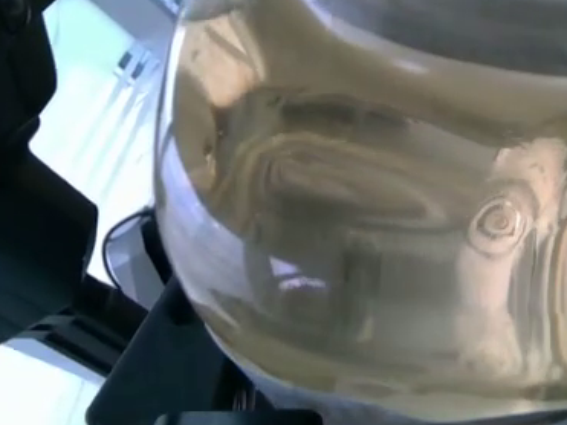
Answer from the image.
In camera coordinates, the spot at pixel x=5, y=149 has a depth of 25.0 centimeters.
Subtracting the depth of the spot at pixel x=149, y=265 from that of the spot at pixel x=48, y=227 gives -37.9 centimeters.
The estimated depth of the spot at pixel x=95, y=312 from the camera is 32.8 centimeters.
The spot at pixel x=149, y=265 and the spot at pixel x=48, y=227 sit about 38.6 centimeters from each other.
